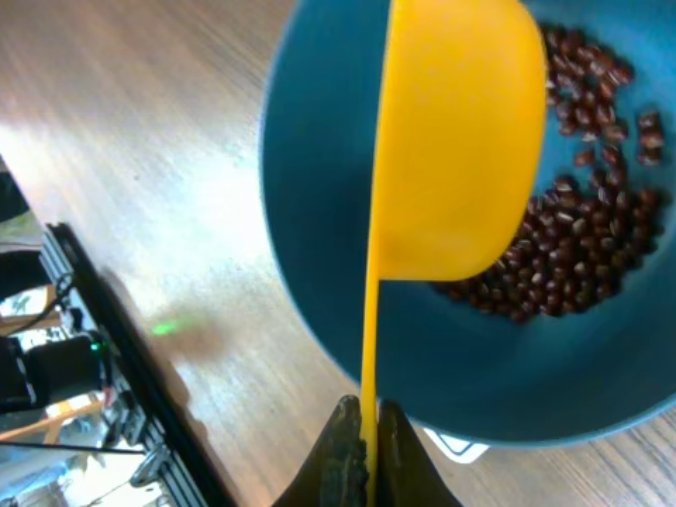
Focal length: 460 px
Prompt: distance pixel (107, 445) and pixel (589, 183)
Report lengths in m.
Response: 0.542 m

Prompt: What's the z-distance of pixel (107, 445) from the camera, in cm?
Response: 51.2 cm

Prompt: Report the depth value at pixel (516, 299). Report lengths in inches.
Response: 7.3 in

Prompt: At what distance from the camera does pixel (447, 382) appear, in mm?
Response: 171 mm

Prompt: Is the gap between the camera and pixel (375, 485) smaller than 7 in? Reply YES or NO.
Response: YES

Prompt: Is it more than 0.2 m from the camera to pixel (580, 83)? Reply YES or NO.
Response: NO

